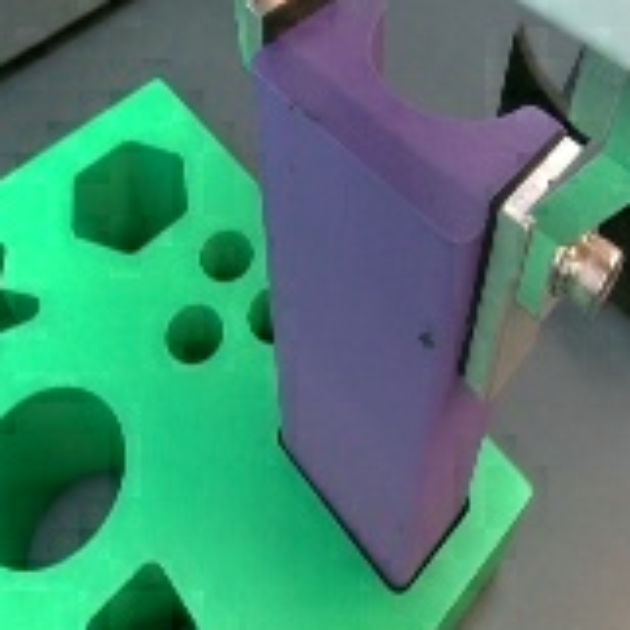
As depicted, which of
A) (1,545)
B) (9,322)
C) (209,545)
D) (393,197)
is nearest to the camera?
(393,197)

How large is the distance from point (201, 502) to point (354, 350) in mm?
90

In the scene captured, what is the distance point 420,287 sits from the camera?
12.1 cm

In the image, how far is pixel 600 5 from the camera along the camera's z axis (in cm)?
6.9

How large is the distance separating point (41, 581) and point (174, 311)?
0.298 feet

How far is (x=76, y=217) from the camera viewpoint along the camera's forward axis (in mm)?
290

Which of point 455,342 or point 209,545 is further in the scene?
point 209,545

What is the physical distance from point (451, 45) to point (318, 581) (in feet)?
1.01

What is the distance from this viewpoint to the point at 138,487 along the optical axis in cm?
21.6

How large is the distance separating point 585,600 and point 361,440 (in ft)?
0.45

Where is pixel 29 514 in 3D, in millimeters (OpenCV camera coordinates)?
(-118, 62, 255)

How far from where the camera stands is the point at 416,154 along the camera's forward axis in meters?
0.12

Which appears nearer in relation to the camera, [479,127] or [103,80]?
[479,127]

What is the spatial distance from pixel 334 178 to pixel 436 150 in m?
0.02

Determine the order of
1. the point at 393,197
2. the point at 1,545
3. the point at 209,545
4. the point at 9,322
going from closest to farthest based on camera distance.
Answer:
1. the point at 393,197
2. the point at 209,545
3. the point at 1,545
4. the point at 9,322

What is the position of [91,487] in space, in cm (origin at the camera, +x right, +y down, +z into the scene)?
(-9.7, 5.7, 26.9)

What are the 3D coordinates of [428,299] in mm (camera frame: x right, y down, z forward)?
(23, -2, 121)

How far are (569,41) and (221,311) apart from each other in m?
0.30

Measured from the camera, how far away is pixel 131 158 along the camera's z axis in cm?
30.7

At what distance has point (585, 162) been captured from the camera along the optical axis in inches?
3.91

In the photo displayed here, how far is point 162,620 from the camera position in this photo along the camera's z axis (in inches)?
8.94

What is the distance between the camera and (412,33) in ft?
1.38

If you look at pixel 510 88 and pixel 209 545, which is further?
pixel 510 88
